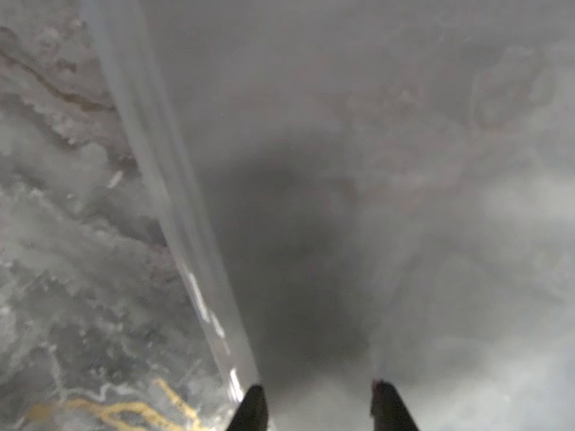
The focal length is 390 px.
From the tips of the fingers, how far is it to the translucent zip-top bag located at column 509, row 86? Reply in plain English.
From the end effector fingertips to the translucent zip-top bag located at column 509, row 86 it is 8.4 centimeters.
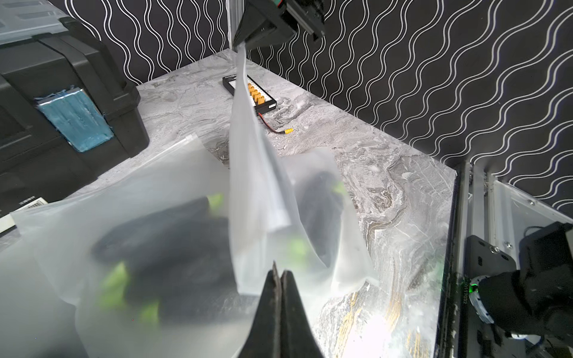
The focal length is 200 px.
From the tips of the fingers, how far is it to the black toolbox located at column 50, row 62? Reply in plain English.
From the end effector fingertips to the black toolbox located at column 50, row 62 it is 31.6 centimeters.
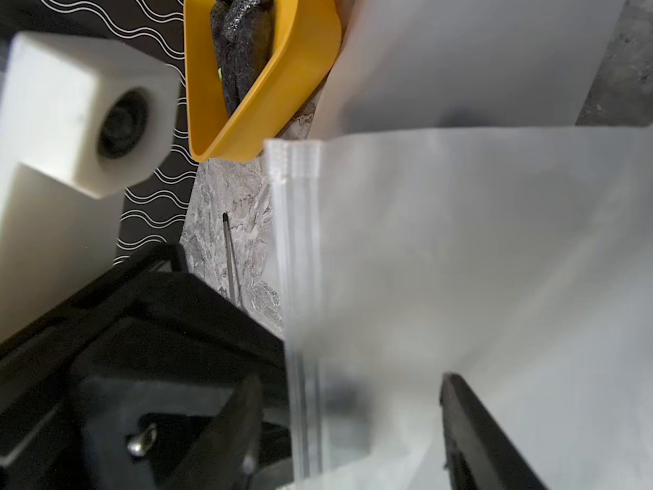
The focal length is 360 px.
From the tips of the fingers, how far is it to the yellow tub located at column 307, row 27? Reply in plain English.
From the end effector fingertips to the yellow tub located at column 307, row 27 it is 30.1 centimeters.
